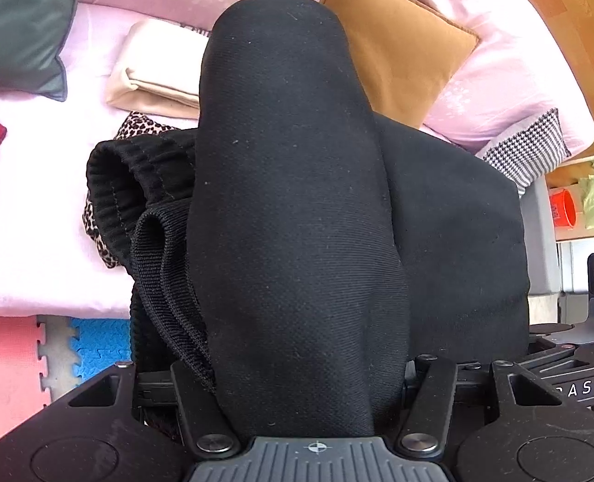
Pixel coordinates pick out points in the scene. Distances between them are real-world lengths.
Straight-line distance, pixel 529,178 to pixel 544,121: 36 cm.
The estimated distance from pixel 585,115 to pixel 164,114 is 167 cm.
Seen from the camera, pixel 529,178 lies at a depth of 127 cm.
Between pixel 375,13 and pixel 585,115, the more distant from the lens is pixel 585,115.
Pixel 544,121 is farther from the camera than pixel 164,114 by 38 cm.
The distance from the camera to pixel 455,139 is 125 cm.
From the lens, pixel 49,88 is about 48 cm away.
